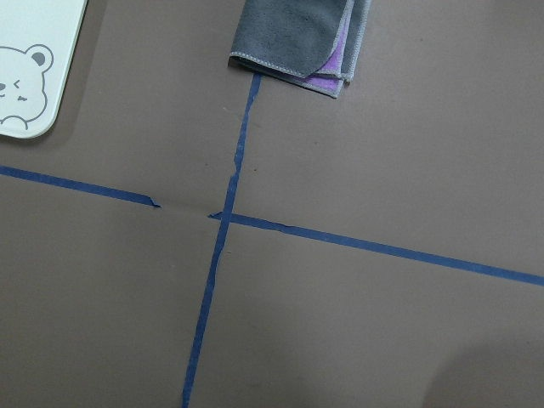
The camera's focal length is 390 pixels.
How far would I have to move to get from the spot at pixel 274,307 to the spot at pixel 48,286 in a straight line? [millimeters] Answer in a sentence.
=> In the real scene, the spot at pixel 274,307 and the spot at pixel 48,286 are separated by 248 mm, point to point.
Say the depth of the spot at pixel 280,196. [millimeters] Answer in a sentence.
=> The estimated depth of the spot at pixel 280,196 from the camera is 436 mm.
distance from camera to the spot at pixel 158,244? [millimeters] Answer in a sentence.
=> The camera's distance to the spot at pixel 158,244 comes out to 431 mm.
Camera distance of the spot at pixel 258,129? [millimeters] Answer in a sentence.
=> Looking through the camera, the spot at pixel 258,129 is about 442 mm away.
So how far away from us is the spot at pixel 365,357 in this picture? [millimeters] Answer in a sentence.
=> The camera's distance to the spot at pixel 365,357 comes out to 424 mm.
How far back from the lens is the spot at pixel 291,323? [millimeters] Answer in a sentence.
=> The image puts the spot at pixel 291,323 at a depth of 426 mm.
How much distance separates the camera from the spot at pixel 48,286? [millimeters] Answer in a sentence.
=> Relative to the camera, the spot at pixel 48,286 sits at a depth of 427 mm.
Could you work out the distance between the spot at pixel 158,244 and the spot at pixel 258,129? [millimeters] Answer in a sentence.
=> The spot at pixel 258,129 lies at a distance from the spot at pixel 158,244 of about 169 mm.
